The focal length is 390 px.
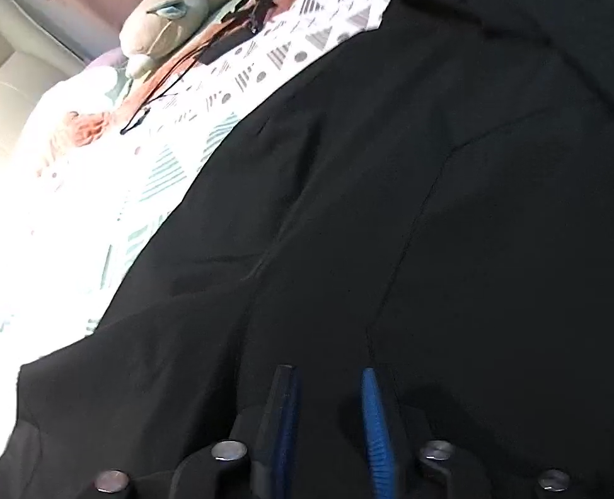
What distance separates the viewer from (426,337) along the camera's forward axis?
13.1 centimetres

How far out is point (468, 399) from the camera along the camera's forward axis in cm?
11.1

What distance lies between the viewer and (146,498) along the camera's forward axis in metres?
0.067

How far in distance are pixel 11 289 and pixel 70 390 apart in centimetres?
40.9

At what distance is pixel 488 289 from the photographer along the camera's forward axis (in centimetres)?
12.7

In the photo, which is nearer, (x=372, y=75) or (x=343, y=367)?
(x=343, y=367)

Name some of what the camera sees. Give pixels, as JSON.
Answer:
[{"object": "black cable", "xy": [196, 58]}]

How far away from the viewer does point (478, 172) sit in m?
0.155

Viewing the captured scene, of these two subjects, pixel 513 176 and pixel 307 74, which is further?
pixel 307 74

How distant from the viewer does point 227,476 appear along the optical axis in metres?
0.072

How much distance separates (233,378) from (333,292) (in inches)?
2.24

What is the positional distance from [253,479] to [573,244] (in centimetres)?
12.7

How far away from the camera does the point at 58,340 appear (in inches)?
14.12

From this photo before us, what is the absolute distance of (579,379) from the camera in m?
0.093

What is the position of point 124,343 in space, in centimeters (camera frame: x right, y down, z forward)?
(-10.8, 5.3, 20.6)

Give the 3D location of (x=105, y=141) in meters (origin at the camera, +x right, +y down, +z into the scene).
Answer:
(-0.352, -0.193, 0.596)

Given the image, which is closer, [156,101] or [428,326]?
[428,326]

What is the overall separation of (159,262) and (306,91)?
160mm
